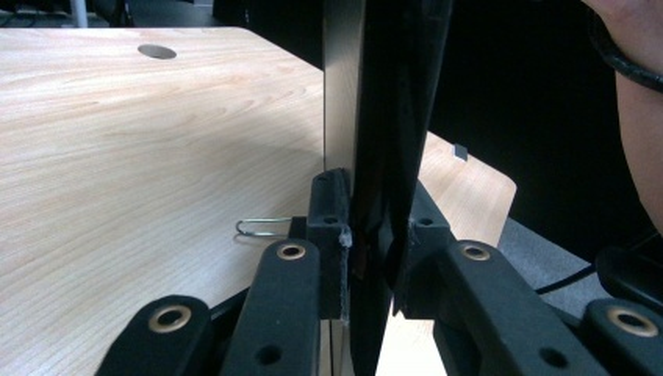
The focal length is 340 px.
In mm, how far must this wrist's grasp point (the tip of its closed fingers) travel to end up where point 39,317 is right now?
191

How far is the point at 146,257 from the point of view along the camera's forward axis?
228mm

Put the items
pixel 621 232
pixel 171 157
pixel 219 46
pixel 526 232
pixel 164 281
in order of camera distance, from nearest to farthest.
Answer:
pixel 164 281 < pixel 171 157 < pixel 219 46 < pixel 621 232 < pixel 526 232

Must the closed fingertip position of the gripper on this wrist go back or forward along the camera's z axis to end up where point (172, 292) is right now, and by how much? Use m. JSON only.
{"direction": "forward", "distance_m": 0.103}

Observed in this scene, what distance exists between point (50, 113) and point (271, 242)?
0.789ft

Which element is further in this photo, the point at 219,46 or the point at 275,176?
the point at 219,46

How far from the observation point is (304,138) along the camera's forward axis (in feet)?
1.363

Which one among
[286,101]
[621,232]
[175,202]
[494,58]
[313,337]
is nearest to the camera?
[313,337]

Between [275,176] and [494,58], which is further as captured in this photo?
[494,58]

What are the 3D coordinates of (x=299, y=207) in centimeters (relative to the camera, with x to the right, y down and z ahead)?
(-2.9, 1.8, 31.6)

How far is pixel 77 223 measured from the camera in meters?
0.232

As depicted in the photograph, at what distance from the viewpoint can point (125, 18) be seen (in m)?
0.914

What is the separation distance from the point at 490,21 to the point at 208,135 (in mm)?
791

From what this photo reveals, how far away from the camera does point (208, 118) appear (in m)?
0.387

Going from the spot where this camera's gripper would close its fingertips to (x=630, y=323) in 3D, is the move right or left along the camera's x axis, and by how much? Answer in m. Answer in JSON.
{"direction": "right", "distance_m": 0.041}

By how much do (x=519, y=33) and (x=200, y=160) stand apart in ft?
2.774

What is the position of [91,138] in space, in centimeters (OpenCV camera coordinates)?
(-21.3, -4.4, 30.0)

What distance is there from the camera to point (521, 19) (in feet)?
2.643

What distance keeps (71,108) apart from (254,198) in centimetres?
20.0

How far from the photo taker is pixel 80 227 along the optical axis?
0.754 feet

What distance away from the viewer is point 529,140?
0.959 m

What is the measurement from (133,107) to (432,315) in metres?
0.378

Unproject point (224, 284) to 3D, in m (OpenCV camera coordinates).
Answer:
(-0.072, 0.066, 0.231)

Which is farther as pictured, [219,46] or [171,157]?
[219,46]

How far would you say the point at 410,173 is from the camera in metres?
0.071

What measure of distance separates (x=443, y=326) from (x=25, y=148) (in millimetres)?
337

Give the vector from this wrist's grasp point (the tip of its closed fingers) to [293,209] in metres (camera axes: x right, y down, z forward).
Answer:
(-0.045, 0.013, 0.199)
